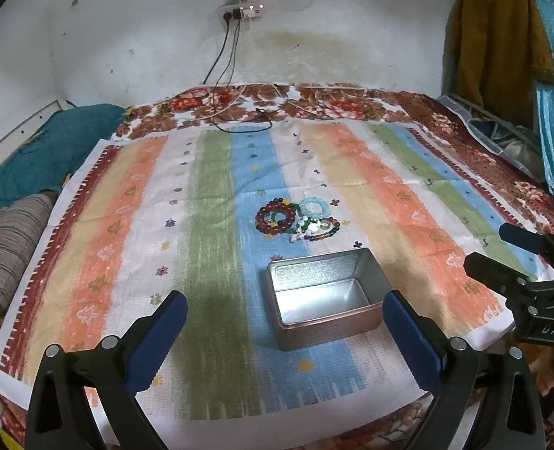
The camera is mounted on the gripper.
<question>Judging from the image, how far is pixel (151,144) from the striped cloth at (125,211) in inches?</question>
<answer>13.6 inches.</answer>
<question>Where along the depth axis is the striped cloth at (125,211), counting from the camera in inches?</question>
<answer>17.9 inches.</answer>
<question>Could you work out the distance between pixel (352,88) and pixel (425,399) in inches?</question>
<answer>48.4 inches.</answer>
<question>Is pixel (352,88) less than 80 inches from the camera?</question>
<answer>Yes.</answer>
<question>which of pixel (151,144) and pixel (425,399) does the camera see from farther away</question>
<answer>Pixel (151,144).</answer>
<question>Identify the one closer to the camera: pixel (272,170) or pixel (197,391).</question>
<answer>Pixel (197,391).</answer>
